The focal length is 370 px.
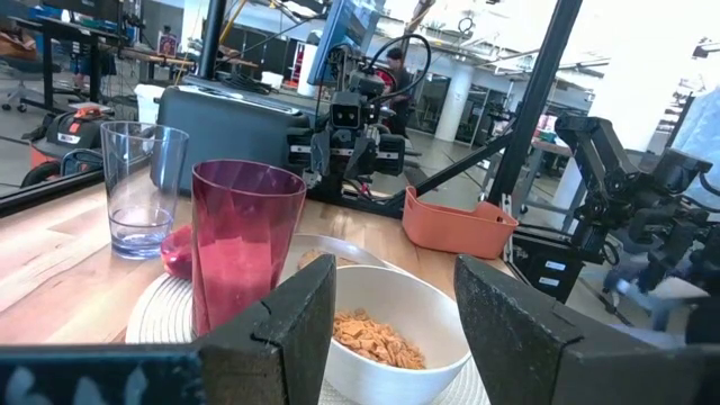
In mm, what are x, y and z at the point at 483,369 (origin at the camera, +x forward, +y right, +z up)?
(87, 29, -39)

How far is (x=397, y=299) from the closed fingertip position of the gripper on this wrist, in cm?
27.9

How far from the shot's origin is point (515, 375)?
7.2 centimetres

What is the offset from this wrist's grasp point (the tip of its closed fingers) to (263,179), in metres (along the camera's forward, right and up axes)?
(0.221, -0.100, 0.043)

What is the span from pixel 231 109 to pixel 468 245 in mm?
468

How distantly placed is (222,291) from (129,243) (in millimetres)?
201

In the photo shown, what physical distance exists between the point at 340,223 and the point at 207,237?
419 millimetres

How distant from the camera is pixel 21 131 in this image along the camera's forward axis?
10.103ft

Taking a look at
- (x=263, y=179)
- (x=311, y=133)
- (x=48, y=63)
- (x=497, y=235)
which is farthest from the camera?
(x=48, y=63)

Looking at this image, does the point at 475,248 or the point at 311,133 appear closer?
the point at 311,133

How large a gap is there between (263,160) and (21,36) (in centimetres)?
480.0

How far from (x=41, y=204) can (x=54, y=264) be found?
6.75 inches

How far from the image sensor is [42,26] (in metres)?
3.420

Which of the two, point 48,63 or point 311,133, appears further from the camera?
point 48,63

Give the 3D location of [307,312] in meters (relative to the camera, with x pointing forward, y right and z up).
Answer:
(0.072, -0.011, -0.021)

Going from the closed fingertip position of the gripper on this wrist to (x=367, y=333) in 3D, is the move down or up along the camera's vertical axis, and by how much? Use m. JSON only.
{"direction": "down", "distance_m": 0.091}

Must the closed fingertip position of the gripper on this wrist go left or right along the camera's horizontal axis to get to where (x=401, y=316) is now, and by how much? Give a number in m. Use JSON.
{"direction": "right", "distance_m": 0.029}

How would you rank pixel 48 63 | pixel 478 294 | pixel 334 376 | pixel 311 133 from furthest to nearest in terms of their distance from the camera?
pixel 48 63 → pixel 311 133 → pixel 334 376 → pixel 478 294

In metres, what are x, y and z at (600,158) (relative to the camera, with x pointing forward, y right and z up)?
(0.809, 0.531, 0.108)

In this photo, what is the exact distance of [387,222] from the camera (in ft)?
2.463

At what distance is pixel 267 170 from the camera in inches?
13.02

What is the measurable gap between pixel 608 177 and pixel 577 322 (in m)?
0.857

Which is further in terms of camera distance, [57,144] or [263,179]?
[57,144]

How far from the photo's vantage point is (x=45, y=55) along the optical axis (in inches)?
139.89

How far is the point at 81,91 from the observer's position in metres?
3.881

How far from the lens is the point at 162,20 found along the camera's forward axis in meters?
4.378

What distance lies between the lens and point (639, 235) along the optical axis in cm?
69.2
